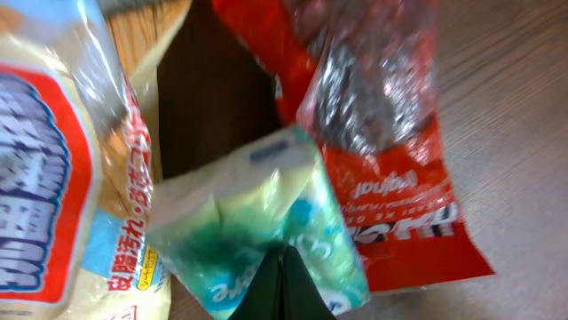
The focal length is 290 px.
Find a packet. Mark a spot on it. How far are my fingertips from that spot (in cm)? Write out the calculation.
Where the fingertips would meet: pixel (281, 262), depth ~ 9.5 cm
Packet: pixel (255, 201), depth ~ 7.9 cm
Ahead = object depth - fingertip depth = 7.9 - 9.5 = -1.6 cm
Right of the fingertips ~ -0.7 cm
Down from the fingertips ~ -2.3 cm
Total distance = sqrt(ahead**2 + right**2 + down**2) = sqrt((-1.6)**2 + (-0.7)**2 + (-2.3)**2) = 2.9 cm
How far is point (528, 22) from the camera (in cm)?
18.3
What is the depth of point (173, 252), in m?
0.08
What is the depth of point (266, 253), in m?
0.09
